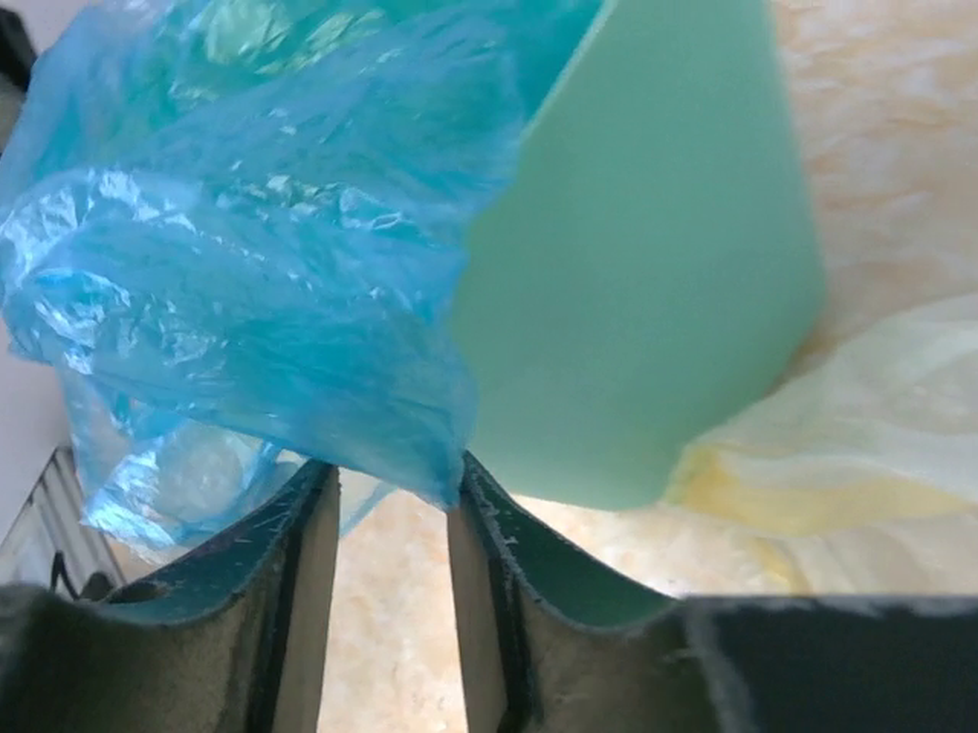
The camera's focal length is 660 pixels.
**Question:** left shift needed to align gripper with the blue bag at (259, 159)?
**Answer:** Yes

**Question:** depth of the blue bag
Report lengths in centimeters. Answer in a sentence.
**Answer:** As far as I can tell, the blue bag is 12.8 cm from the camera.

